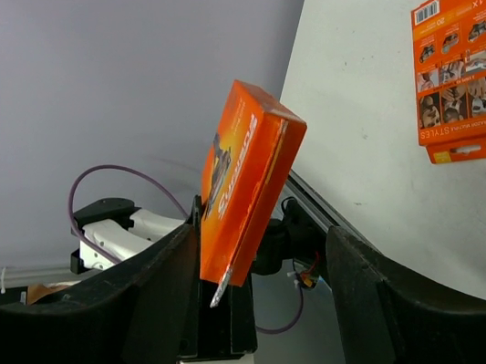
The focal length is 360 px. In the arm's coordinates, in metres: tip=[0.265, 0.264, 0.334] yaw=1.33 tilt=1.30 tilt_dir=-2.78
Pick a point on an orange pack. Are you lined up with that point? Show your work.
Orange pack: at (460, 50)
Spot straight below the gripper: right of the image
Offset right in the image ≈ -0.112 m
Offset up in the image ≈ 0.170 m
Image right, in the arm's axes = (cos(yaw), sin(yaw)) = (cos(1.33), sin(1.33)) = (0.238, 0.971)
Image up, in the arm's axes = (-sin(yaw), cos(yaw)) = (-0.971, 0.238)
Move = offset right * image right + offset up * image up = -0.112 * (0.238, 0.971) + 0.170 * (-0.971, 0.238) = (-0.192, -0.068) m
Target = tip + move = (0.265, 0.264) + (-0.192, -0.068) = (0.073, 0.196) m
Distance to move = sqrt((-0.192)^2 + (-0.068)^2) = 0.204 m
Lined up (within 0.02 m)? 0.204 >= 0.02, so no
